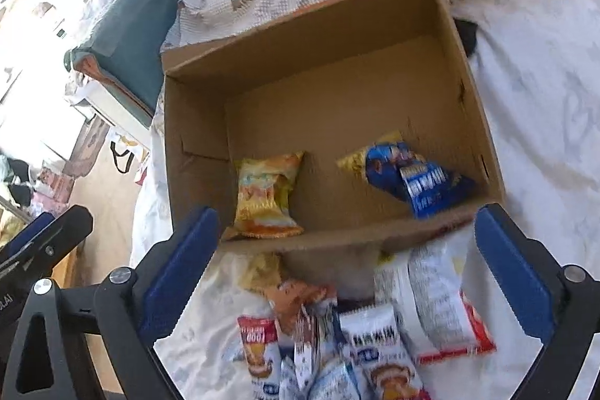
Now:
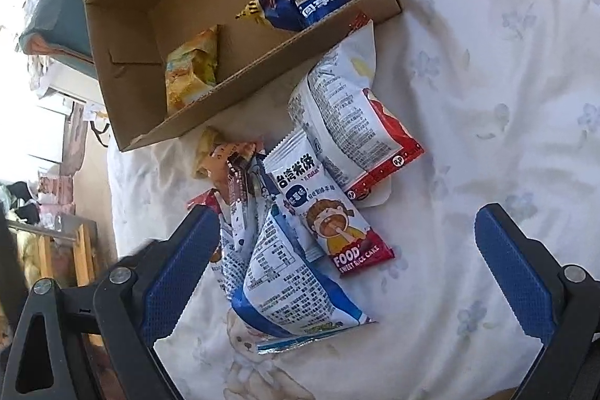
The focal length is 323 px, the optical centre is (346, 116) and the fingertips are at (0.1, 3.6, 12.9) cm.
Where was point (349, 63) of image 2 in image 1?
[450, 263]
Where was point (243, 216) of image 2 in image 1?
[311, 360]
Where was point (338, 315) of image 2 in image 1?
out of view
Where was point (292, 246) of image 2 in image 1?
[359, 397]
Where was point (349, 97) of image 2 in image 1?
[447, 296]
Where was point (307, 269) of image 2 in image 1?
out of view
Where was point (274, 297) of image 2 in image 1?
out of view
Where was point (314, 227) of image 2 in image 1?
[375, 380]
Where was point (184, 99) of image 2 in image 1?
[255, 220]
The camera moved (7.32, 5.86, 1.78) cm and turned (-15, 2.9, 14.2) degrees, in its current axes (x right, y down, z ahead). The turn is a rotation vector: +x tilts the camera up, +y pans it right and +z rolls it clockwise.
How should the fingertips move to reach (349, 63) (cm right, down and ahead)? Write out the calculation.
Same point in image 1: (450, 263)
Lens distortion: too large to triangulate
Depth ≈ 19.3 cm
Right of the camera = (x − centre x) × depth ÷ focal length = (349 − 346) × 19.3 ÷ 323 = 0.2 cm
Down from the camera = (y − centre y) × depth ÷ focal length = (63 − 116) × 19.3 ÷ 323 = -3.2 cm
From the fingertips = (right, down, depth) − fingertips = (0.2, -3.2, 19.3) − (0.1, 3.6, 12.9) = (0.1, -6.8, 6.4) cm
Would closing now pinch that exact spot? no
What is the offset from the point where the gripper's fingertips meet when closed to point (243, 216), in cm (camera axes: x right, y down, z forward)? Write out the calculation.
Same point in image 1: (311, 360)
Lens distortion: too large to triangulate
Depth ≈ 20.7 cm
Right of the camera ≈ -7.2 cm
Down from the camera ≈ 6.9 cm
From the fingertips = (right, down, depth) − fingertips = (-7.2, 6.9, 20.7) − (0.1, 3.6, 12.9) = (-7.3, 3.3, 7.8) cm
Would closing now pinch that exact spot? no
